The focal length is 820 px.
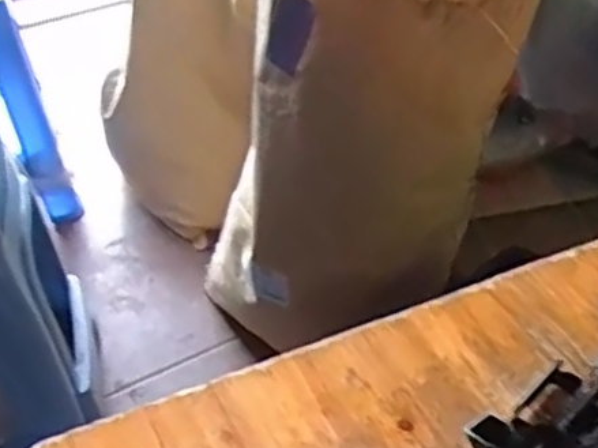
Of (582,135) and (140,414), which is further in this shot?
(582,135)

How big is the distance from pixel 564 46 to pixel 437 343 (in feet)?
3.701

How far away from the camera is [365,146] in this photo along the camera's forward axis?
3.610ft

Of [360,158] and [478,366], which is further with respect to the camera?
[360,158]

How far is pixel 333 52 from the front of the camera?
1018 millimetres

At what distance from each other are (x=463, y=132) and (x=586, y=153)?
2.057 feet

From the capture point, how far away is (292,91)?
104.3 centimetres

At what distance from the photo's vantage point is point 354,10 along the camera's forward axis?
0.993 meters

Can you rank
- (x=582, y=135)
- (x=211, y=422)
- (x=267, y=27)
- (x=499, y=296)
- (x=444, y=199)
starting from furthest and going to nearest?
1. (x=582, y=135)
2. (x=444, y=199)
3. (x=267, y=27)
4. (x=499, y=296)
5. (x=211, y=422)

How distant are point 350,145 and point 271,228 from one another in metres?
0.172

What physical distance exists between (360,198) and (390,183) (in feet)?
0.151

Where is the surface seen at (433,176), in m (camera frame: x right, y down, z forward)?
(0.186, -0.065, 1.132)

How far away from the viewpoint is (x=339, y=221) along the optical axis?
1153 mm

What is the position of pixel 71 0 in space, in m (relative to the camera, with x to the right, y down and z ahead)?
(-0.560, -0.550, 2.060)

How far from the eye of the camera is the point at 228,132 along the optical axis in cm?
174.5

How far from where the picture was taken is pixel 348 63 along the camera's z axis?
103.2 centimetres

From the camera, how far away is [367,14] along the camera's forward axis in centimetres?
100.0

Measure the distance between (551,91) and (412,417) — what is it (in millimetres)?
1186

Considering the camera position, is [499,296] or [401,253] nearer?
[499,296]

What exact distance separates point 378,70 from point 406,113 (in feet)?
0.247

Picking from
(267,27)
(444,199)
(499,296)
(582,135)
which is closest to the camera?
(499,296)

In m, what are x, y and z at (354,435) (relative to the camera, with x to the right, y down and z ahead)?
(0.028, 0.105, 0.405)

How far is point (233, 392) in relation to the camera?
418mm
